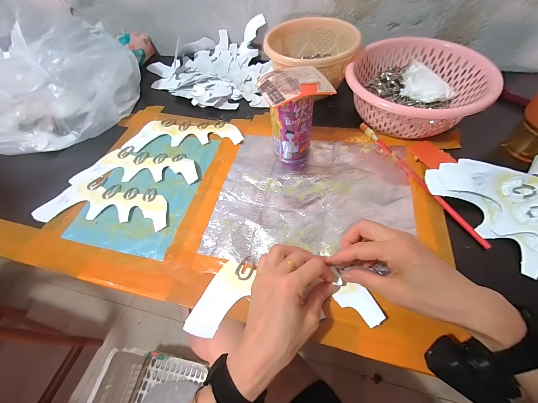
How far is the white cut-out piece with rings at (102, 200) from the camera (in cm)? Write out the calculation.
Edge pixels: (32, 212), (166, 223)
True size across the view ≈ 21.4 cm
Size in the image = √((166 - 32)² + (223 - 212)²) = 134 px
Focal length ≈ 240 px
Depth = focal length × true size / size in the image = 240 × 21.4 / 134 = 38.3 cm
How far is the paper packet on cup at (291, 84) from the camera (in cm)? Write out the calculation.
Edge pixels: (259, 92), (325, 78)
True size across the view ≈ 9.3 cm
Size in the image = √((325 - 259)² + (92 - 78)²) = 67 px
Depth = focal length × true size / size in the image = 240 × 9.3 / 67 = 33.3 cm
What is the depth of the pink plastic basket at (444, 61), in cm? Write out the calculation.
Edge pixels: (345, 80), (504, 80)
True size across the view ≈ 28.2 cm
Size in the image = 504 - 345 = 159 px
Depth = focal length × true size / size in the image = 240 × 28.2 / 159 = 42.6 cm
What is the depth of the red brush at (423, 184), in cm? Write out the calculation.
Edge pixels: (360, 123), (488, 248)
True size across the view ≈ 27.7 cm
Size in the image = √((488 - 360)² + (248 - 123)²) = 179 px
Depth = focal length × true size / size in the image = 240 × 27.7 / 179 = 37.1 cm
